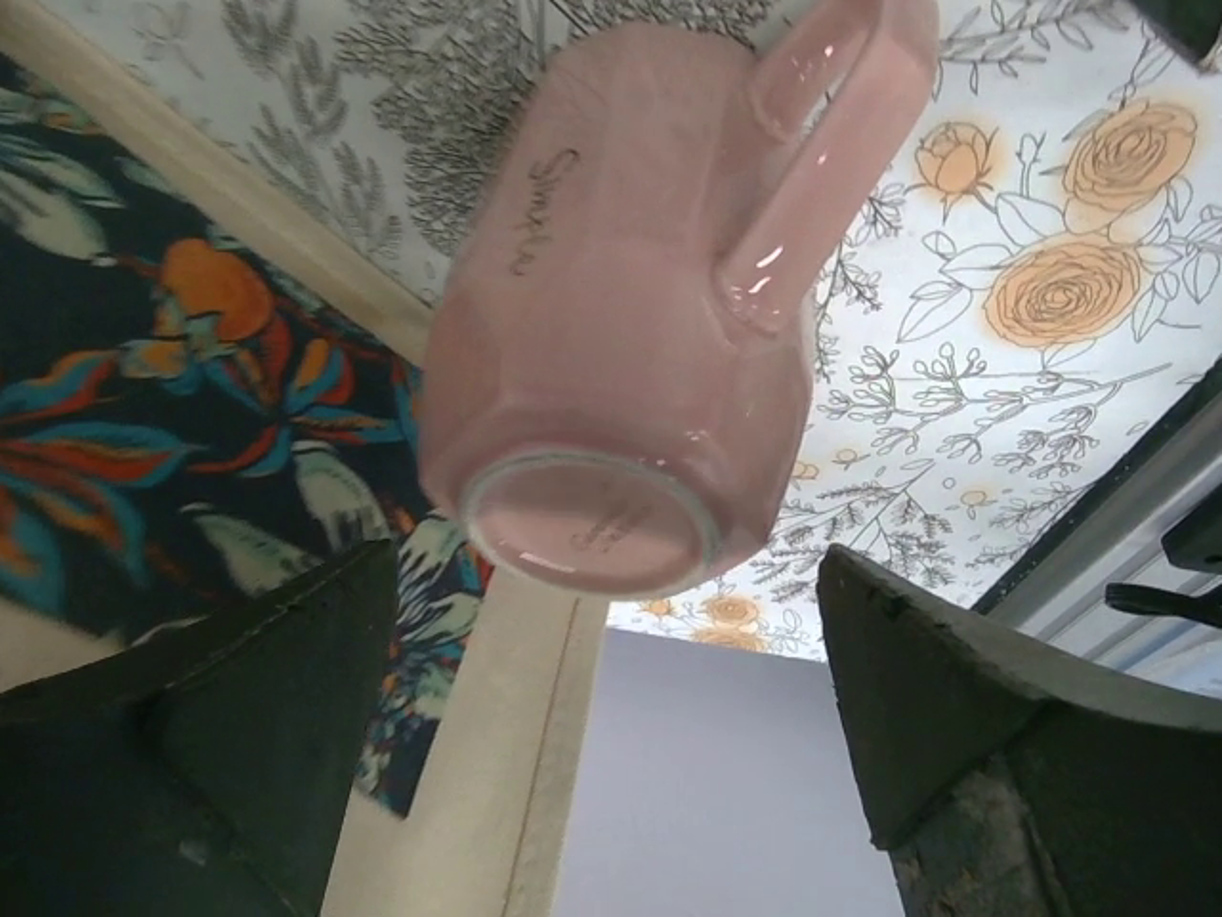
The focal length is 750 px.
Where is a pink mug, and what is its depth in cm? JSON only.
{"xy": [617, 405], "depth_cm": 11.1}
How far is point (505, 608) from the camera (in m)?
0.21
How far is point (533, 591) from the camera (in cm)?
22.6
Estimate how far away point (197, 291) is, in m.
0.17
